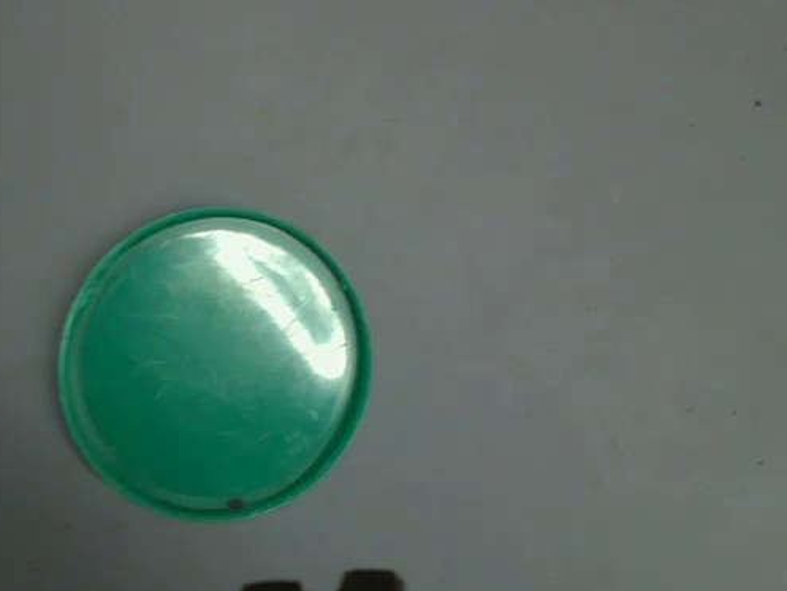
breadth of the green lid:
9 cm
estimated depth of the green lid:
28 cm
